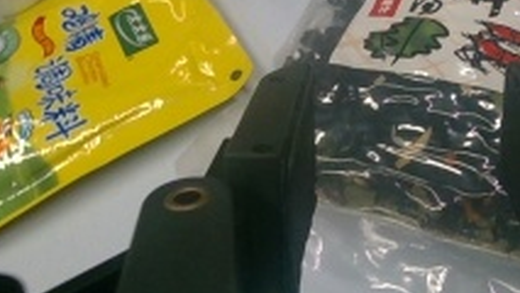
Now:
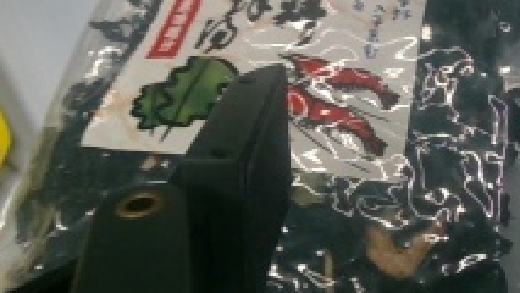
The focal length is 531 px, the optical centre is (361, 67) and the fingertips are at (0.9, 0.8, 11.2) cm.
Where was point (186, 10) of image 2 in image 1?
out of view
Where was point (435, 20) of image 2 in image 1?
out of view
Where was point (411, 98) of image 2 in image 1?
out of view
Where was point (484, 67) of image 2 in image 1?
out of view
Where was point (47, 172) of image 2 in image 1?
[306, 76]
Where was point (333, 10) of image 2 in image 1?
out of view
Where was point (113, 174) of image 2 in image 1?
[357, 81]
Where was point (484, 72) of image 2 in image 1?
out of view
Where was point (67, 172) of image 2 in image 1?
[322, 76]
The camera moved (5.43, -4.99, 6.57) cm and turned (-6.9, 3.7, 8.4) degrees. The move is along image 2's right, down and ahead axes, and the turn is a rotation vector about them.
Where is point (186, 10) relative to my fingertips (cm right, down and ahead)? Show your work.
Same point in image 1: out of view, so can't triangulate
Depth by eye ≈ 18.7 cm
Right of the camera = (x − centre x) × depth ÷ focal length = (186 − 361) × 18.7 ÷ 531 = -6.2 cm
Down from the camera = (y − centre y) × depth ÷ focal length = (10 − 67) × 18.7 ÷ 531 = -2.0 cm
From the fingertips = (right, down, depth) − fingertips = (-6.2, -2.0, 18.7) − (0.9, 0.8, 11.2) = (-7.1, -2.8, 7.5) cm
Between the fingers? no
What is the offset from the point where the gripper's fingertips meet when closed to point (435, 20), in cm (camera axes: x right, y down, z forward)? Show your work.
Same point in image 1: out of view, so can't triangulate
Depth by eye ≈ 16.3 cm
Right of the camera = (x − centre x) × depth ÷ focal length = (435 − 361) × 16.3 ÷ 531 = 2.3 cm
Down from the camera = (y − centre y) × depth ÷ focal length = (20 − 67) × 16.3 ÷ 531 = -1.4 cm
From the fingertips = (right, down, depth) − fingertips = (2.3, -1.4, 16.3) − (0.9, 0.8, 11.2) = (1.4, -2.2, 5.1) cm
Between the fingers? no
